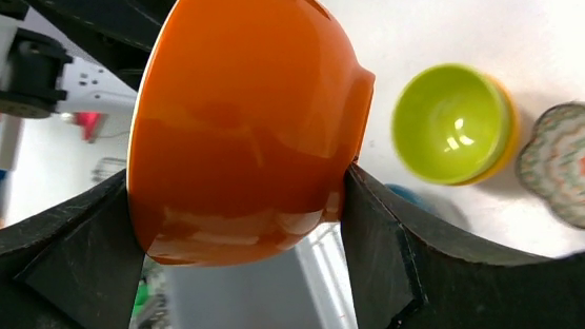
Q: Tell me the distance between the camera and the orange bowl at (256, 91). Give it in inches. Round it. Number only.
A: 4
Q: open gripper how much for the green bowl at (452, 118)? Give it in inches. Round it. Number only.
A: 4
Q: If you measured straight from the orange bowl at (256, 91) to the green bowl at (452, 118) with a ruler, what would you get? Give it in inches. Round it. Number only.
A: 14
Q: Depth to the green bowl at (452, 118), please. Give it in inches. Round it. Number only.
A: 16
